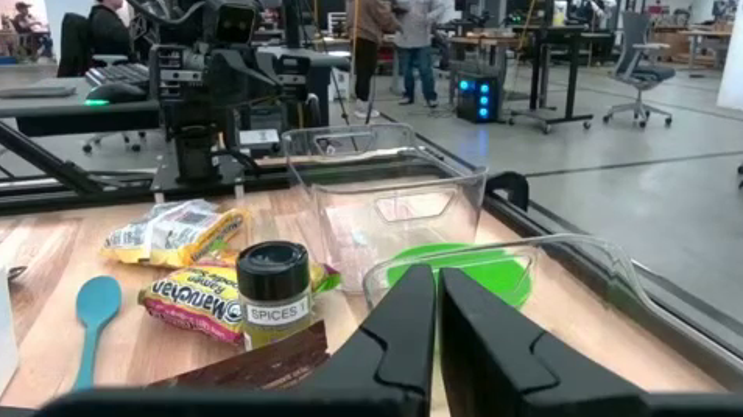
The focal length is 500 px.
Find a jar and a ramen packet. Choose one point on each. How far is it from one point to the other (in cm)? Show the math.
Jar: pixel (273, 262), depth: about 30.6 cm
Ramen packet: pixel (183, 231), depth: about 53.0 cm
Gap across the image: about 14.7 cm
Depth gap = 53.0 - 30.6 = 22.4 cm
Distance = sqrt(gap across the image^2 + depth gap^2) = sqrt(14.7^2 + 22.4^2) = 26.8 cm
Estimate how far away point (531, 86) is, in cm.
489.5
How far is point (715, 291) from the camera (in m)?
2.213
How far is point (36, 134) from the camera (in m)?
1.023
